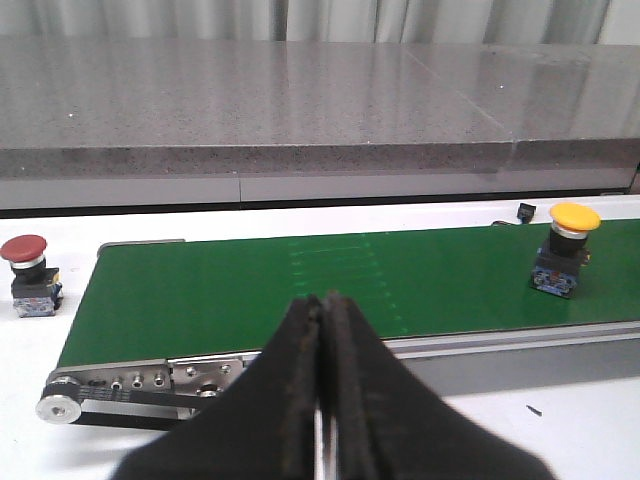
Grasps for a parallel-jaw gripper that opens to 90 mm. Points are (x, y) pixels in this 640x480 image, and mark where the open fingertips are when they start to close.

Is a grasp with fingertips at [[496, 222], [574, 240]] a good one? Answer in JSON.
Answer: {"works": false, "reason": "finger_hits_object"}

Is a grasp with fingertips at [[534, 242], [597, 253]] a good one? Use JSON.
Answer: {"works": true}

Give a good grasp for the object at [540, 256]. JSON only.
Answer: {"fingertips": [[528, 236], [603, 256]]}

